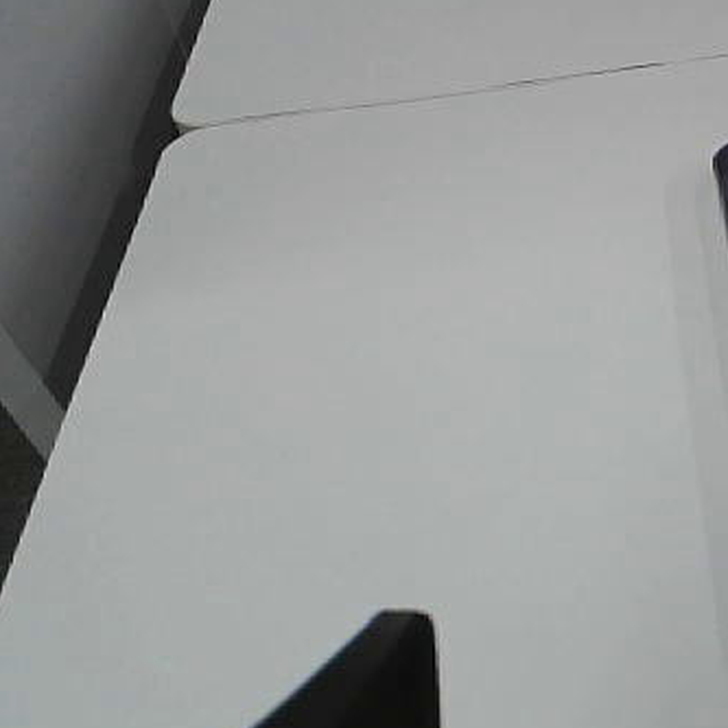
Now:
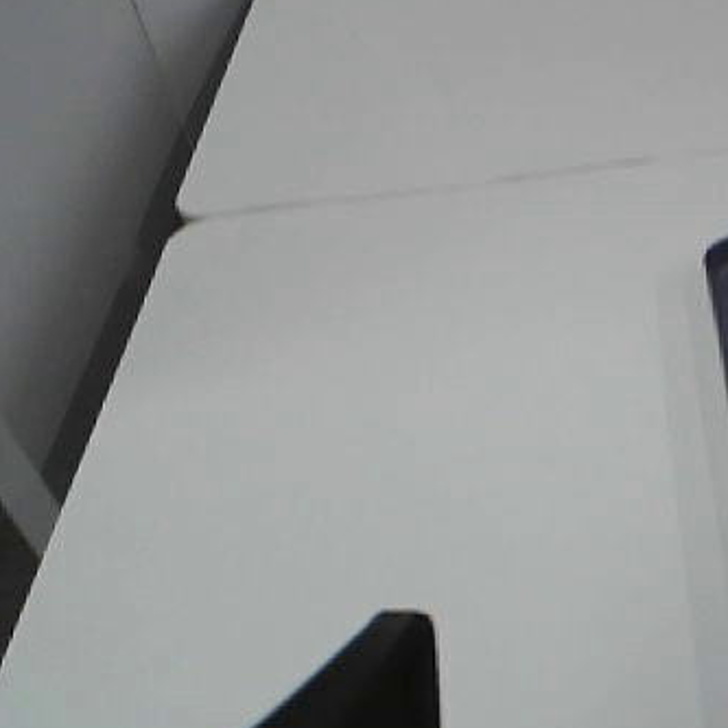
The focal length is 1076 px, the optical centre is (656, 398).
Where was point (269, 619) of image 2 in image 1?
[276, 517]
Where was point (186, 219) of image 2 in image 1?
[182, 129]
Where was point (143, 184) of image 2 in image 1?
[137, 92]
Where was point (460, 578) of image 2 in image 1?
[468, 476]
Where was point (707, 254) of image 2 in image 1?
[716, 158]
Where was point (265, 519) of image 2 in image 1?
[270, 420]
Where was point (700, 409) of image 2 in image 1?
[711, 311]
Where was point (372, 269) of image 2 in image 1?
[375, 174]
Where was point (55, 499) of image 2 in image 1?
[59, 410]
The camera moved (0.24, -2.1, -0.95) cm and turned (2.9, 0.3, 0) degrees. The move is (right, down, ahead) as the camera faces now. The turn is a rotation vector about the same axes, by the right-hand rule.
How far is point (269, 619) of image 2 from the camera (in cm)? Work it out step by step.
In image 1: (276, 517)
Lens distortion: small
Without the rotation = (276, 517) rotated by (-2.9, -0.3, 0) degrees = (267, 573)
Disparity in y = 573 - 619 = -46 px
Pixels from centre = 573 - 398 = 175 px
Depth = (focal length × move down - pixels from centre × move ahead) / disparity = (1076 × (-2.1) - 175 × (-0.95)) / (-46) = (-2259.6 - (-166.25)) / (-46) = -2093.35 / (-46) = 45.5 cm
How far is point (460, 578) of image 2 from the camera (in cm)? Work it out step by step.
In image 1: (468, 476)
Lens distortion: small
Without the rotation = (468, 476) rotated by (-2.9, -0.3, 0) degrees = (461, 531)
Disparity in y = 531 - 578 = -47 px
Pixels from centre = 531 - 398 = 133 px
Depth = (focal length × move down - pixels from centre × move ahead) / disparity = (1076 × (-2.1) - 133 × (-0.95)) / (-47) = (-2259.6 - (-126.35)) / (-47) = -2133.25 / (-47) = 45.4 cm
